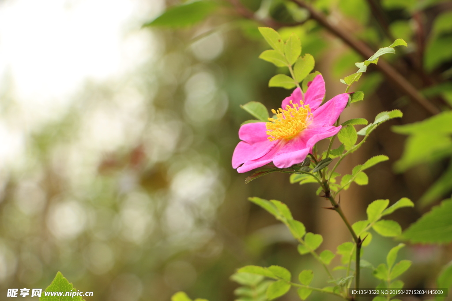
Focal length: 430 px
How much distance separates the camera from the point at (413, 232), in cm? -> Around 20.9 cm
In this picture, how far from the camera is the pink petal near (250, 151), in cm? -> Around 17.4 cm
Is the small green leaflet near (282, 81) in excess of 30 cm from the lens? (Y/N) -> N
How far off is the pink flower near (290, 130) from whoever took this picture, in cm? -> Around 17.2 cm
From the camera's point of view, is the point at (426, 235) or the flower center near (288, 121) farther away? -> The point at (426, 235)
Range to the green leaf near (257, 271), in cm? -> Around 17.0 cm
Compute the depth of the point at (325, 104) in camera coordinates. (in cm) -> Around 16.1 cm
